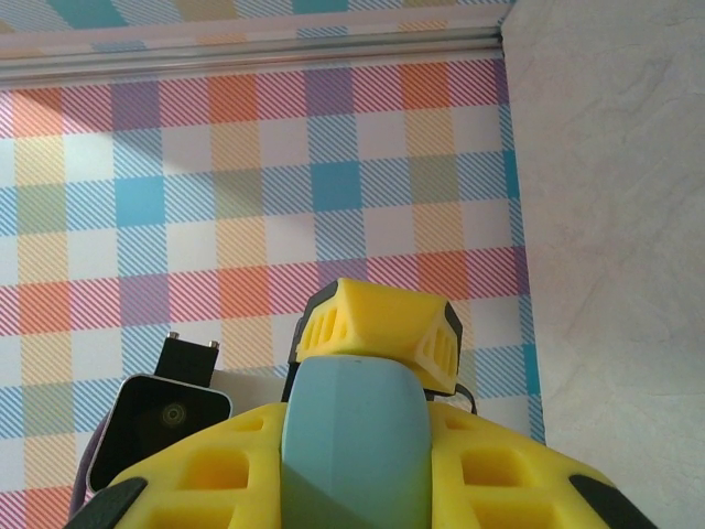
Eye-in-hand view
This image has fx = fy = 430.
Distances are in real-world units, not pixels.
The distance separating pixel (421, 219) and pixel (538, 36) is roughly 322 mm.
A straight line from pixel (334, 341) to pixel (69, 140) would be 865 mm long.
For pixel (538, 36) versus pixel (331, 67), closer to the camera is pixel (538, 36).
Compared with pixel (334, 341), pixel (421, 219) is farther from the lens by 653 mm.
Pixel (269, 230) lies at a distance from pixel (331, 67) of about 320 mm.
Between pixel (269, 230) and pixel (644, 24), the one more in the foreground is pixel (644, 24).
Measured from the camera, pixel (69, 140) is 777 mm away.
